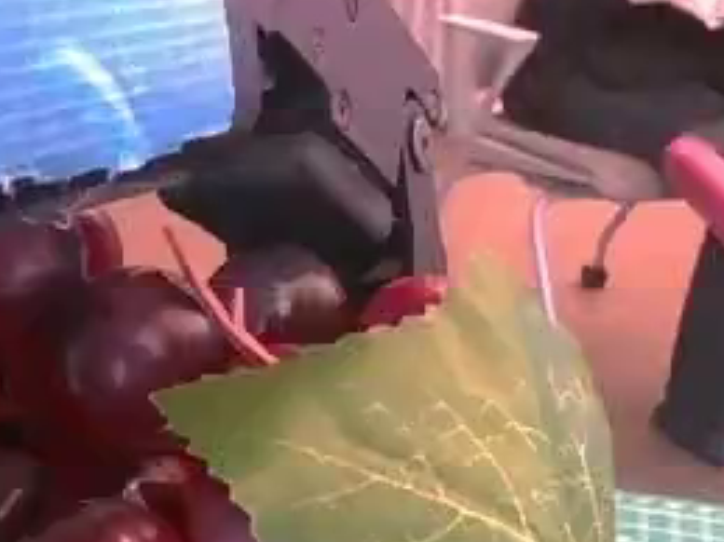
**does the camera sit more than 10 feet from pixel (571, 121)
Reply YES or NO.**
NO.

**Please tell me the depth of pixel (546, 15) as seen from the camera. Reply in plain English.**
Seen from the camera, pixel (546, 15) lies at a depth of 5.8 feet.

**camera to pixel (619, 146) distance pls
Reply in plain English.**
The depth of pixel (619, 146) is 5.5 feet.

